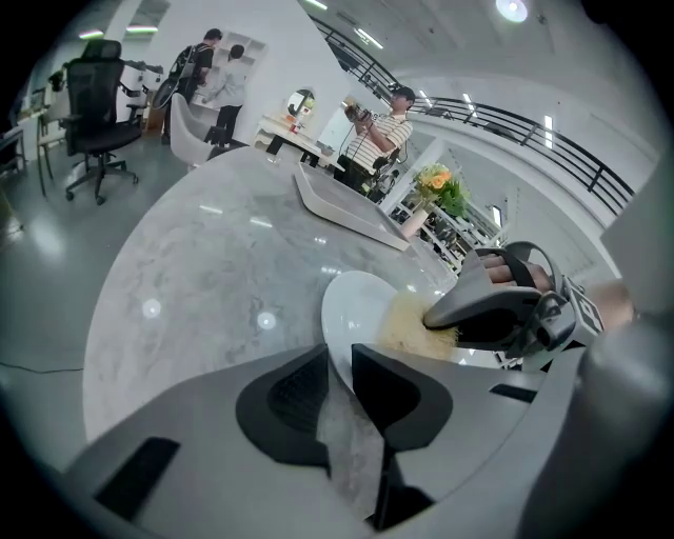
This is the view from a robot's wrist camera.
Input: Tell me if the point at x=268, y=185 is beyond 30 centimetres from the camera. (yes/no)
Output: No
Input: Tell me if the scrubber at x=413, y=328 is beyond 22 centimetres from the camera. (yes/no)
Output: No
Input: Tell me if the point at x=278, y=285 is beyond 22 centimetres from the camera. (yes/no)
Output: No
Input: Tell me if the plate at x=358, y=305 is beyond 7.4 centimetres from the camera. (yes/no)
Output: Yes
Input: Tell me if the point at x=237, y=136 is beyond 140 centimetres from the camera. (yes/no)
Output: Yes
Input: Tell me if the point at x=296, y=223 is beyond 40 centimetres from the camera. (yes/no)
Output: No
